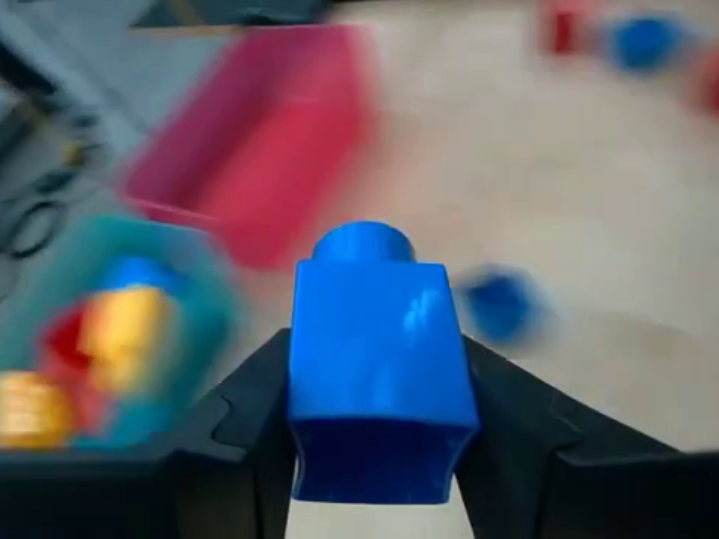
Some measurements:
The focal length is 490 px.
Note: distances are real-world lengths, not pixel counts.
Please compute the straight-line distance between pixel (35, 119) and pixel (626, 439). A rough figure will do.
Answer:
The vector from pixel (35, 119) to pixel (626, 439) has a length of 2893 mm.
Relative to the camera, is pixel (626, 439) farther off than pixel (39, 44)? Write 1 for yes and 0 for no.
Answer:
0
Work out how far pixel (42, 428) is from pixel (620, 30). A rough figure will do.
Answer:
The actual distance between pixel (42, 428) and pixel (620, 30) is close to 424 mm.
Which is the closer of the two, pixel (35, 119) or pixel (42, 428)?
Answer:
Looking at pixel (35, 119) and pixel (42, 428), the camera sits closer to pixel (42, 428).
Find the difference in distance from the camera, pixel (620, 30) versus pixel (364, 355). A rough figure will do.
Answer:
Pixel (620, 30) is more remote from the camera than pixel (364, 355) by 243 mm.
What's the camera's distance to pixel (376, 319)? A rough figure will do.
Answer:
Judging by eye, pixel (376, 319) is 88 mm from the camera.
